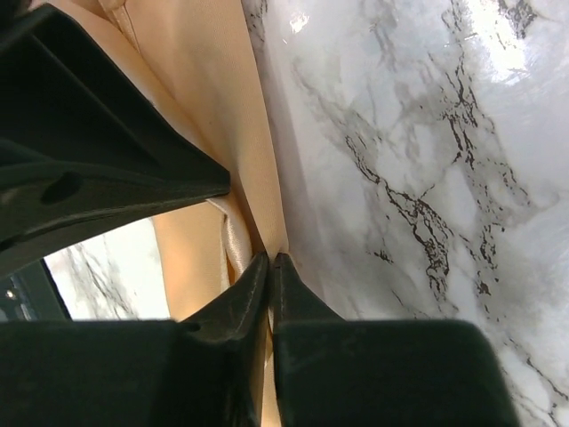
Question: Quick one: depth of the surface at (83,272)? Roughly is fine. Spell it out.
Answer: eleven inches

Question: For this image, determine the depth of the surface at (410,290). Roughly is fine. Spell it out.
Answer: five inches

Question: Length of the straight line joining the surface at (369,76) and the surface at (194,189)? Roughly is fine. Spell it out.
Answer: three inches

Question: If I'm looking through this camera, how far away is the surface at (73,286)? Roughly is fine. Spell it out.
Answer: eleven inches

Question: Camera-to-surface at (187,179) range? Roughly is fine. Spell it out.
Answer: five inches

